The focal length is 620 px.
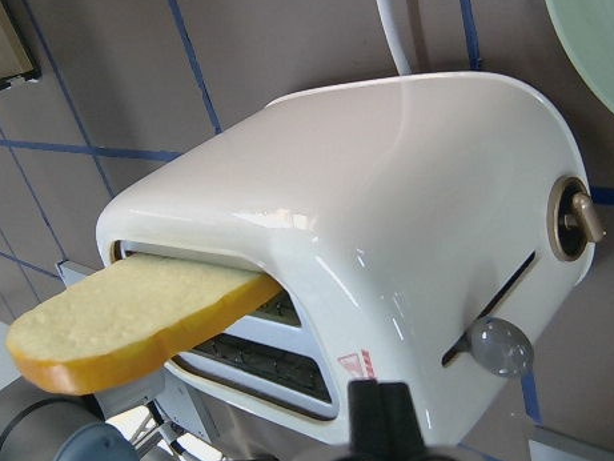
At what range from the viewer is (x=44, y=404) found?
2.463 ft

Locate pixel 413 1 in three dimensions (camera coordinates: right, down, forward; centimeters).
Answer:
(5.6, -12.1, 31.8)

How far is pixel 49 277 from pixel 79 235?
244 mm

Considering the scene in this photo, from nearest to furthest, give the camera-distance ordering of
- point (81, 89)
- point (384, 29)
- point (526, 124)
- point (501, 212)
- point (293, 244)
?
point (293, 244) → point (501, 212) → point (526, 124) → point (384, 29) → point (81, 89)

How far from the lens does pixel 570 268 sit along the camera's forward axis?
0.921ft

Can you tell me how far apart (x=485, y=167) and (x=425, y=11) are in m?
0.11

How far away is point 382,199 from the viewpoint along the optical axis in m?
0.23

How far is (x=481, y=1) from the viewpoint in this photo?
0.960 feet

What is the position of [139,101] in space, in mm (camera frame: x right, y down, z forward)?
(-153, -117, 563)

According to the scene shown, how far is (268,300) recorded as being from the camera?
0.26 metres

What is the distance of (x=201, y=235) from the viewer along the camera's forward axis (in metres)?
0.27

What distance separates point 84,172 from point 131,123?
6.53 inches

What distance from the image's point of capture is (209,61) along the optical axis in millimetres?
463

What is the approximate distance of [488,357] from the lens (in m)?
0.21

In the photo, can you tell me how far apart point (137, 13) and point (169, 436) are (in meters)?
0.67

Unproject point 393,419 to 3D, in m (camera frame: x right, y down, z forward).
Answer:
(0.019, 0.041, 0.137)

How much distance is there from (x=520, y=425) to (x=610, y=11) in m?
0.30

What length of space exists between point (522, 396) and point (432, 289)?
247mm

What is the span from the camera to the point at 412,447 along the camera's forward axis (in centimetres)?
12.6

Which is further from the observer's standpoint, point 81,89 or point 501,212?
point 81,89

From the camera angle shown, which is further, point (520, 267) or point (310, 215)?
point (520, 267)

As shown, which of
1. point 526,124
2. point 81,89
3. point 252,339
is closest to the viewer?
point 526,124
